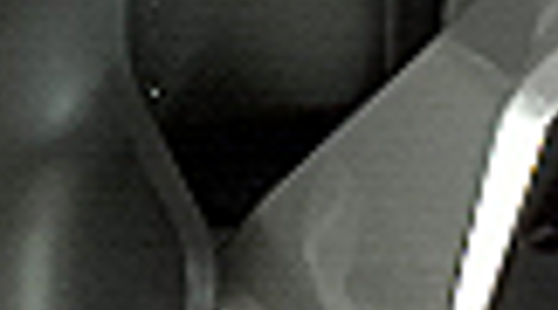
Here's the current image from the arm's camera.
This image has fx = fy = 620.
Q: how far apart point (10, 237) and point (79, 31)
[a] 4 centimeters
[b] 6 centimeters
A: [b]
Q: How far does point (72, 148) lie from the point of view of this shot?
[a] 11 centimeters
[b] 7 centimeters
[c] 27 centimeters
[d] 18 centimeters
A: [d]
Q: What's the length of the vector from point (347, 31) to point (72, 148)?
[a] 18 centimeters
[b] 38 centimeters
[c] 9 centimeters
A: [a]
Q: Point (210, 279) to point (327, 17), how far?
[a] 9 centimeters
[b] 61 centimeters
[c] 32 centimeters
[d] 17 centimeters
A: [d]
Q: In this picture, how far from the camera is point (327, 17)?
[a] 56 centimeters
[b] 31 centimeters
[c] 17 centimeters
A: [b]
